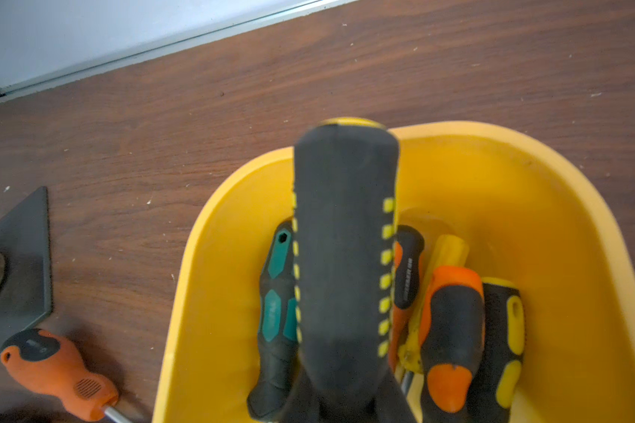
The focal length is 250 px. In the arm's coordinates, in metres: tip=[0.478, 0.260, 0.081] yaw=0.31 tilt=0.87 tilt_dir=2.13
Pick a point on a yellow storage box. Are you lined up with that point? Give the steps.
Yellow storage box: at (486, 186)
Where the gripper would land if lowered straight down: (373, 357)
Offset right in the image ≈ 0.065 m
Offset up in the image ≈ 0.074 m
Image right, in the arm's axes = (cos(yaw), sin(yaw)) = (cos(0.31), sin(0.31)) = (0.952, 0.305)
Image up, in the arm's axes = (-sin(yaw), cos(yaw)) = (-0.305, 0.952)
Move = offset right × image right + offset up × image up = 0.065 × (0.952, 0.305) + 0.074 × (-0.305, 0.952) = (0.039, 0.090) m
Target = tip + move = (0.478, 0.260) + (0.039, 0.090) = (0.517, 0.350) m
Distance to move = √(0.039² + 0.090²) = 0.098 m
Lined up (within 0.02 m)? 0.098 ≥ 0.02, so no
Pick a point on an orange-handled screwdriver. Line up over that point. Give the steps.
Orange-handled screwdriver: at (40, 357)
Where the gripper would land if lowered straight down: (373, 357)
Offset right in the image ≈ -0.229 m
Offset up in the image ≈ -0.004 m
Image right, in the arm's axes = (cos(yaw), sin(yaw)) = (cos(0.31), sin(0.31)) = (0.952, 0.305)
Image up, in the arm's axes = (-sin(yaw), cos(yaw)) = (-0.305, 0.952)
Move = offset right × image right + offset up × image up = -0.229 × (0.952, 0.305) + (-0.004) × (-0.305, 0.952) = (-0.217, -0.074) m
Target = tip + move = (0.478, 0.260) + (-0.217, -0.074) = (0.261, 0.186) m
Distance to move = √((-0.217)² + (-0.074)²) = 0.229 m
Already lined up (within 0.02 m)? 0.229 ≥ 0.02, so no
